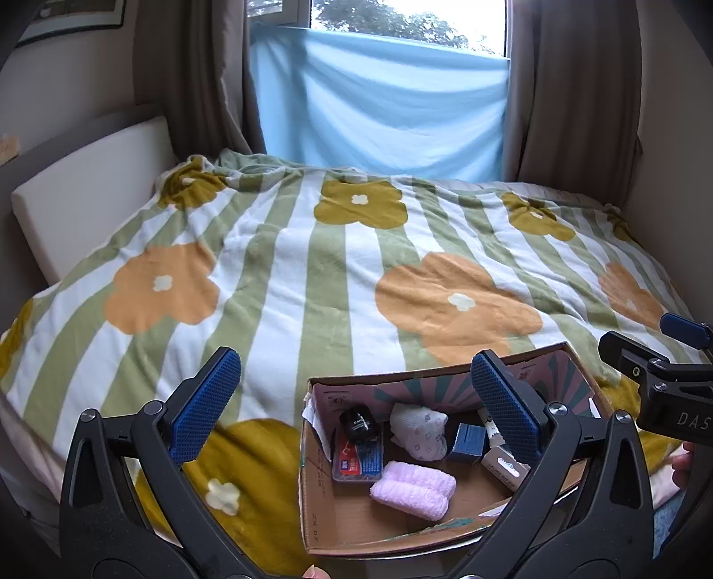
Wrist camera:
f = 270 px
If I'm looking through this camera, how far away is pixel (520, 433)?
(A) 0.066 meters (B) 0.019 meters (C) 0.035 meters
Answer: (A) 0.066 meters
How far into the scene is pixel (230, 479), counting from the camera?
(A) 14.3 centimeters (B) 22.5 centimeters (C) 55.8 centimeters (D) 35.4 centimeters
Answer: (B) 22.5 centimeters
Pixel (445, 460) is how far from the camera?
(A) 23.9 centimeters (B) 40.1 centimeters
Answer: (A) 23.9 centimeters
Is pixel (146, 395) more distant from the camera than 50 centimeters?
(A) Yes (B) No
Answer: (B) No
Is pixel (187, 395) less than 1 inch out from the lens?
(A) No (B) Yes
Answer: (A) No
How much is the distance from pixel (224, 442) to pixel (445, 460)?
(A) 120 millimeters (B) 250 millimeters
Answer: (B) 250 millimeters
